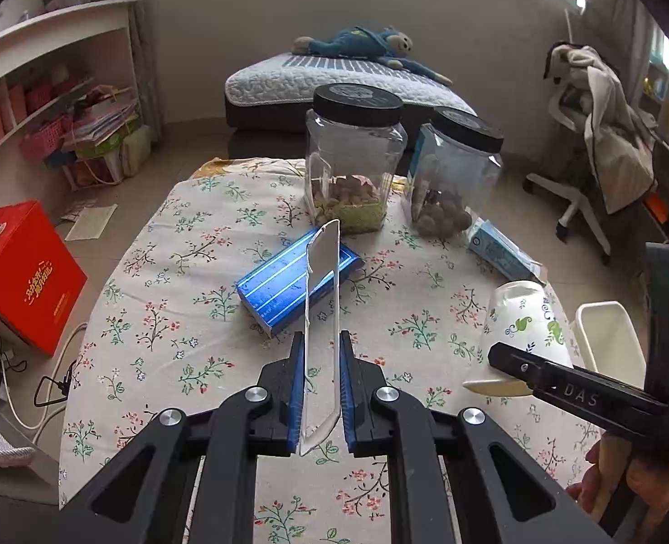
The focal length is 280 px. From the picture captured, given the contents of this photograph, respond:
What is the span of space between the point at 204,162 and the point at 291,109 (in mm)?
593

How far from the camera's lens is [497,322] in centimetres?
18.6

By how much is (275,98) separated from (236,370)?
0.514 m

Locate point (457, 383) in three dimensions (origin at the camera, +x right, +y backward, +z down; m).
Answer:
(0.119, -0.235, 0.106)

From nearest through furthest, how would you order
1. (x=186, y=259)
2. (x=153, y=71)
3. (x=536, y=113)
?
(x=186, y=259), (x=153, y=71), (x=536, y=113)

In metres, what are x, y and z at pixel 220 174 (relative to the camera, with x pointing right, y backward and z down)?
(-0.175, -0.391, -0.151)

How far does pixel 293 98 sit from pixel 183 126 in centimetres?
85.1

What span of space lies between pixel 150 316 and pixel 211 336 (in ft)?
0.255

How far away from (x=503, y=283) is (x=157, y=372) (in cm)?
41.1

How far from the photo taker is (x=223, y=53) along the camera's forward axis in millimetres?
794

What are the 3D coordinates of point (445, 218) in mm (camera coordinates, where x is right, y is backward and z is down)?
(147, -344, -70)

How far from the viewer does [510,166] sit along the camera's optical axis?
46.59 inches

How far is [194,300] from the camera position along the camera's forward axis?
0.865ft

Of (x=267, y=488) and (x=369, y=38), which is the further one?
(x=369, y=38)

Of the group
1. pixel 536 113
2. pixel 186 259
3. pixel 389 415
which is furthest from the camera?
pixel 536 113

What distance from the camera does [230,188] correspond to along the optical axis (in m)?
0.370

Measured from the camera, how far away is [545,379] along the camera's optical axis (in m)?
0.106

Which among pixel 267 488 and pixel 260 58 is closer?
pixel 267 488

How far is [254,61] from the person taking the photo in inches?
33.09

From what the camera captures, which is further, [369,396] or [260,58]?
[260,58]

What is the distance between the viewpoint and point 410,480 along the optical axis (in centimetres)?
4.6

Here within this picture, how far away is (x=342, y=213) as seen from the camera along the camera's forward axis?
31.8 cm

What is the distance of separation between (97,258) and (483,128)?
933mm
